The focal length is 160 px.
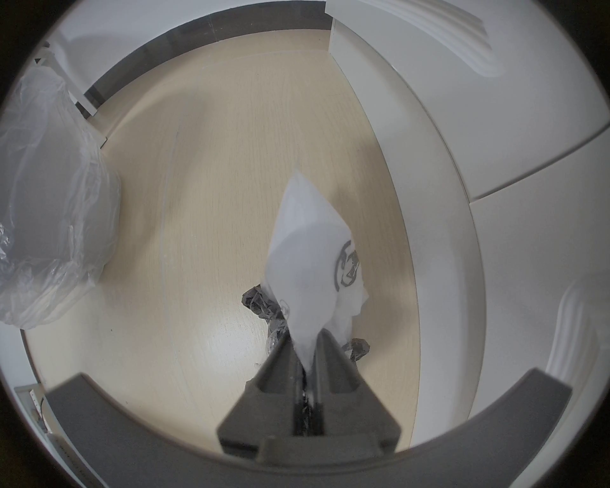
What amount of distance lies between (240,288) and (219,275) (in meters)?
0.024

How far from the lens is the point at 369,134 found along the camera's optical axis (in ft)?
0.563

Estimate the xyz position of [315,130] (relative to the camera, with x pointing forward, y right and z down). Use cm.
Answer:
(16.8, 1.2, -13.2)

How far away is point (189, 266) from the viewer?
5.45 inches

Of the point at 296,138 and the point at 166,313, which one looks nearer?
the point at 166,313

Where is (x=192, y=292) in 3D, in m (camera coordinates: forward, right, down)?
(0.135, -0.108, 0.046)

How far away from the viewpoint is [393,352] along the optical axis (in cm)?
13.5

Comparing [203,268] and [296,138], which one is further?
[296,138]

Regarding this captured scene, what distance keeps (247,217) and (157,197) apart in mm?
124

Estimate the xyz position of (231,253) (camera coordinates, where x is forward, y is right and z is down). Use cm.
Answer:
(14.3, -6.7, 0.8)

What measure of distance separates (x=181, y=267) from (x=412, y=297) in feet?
0.761

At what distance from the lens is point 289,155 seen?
0.528 ft

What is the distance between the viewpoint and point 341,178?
0.523ft

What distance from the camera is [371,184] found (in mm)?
160

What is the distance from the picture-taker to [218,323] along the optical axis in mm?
132

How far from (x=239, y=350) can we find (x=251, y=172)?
174 mm

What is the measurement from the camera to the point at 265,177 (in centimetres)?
15.6

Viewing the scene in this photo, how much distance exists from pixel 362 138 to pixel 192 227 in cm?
21.3

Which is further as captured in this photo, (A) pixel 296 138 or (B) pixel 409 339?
(A) pixel 296 138

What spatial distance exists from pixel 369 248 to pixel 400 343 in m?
0.104

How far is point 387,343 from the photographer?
0.447ft
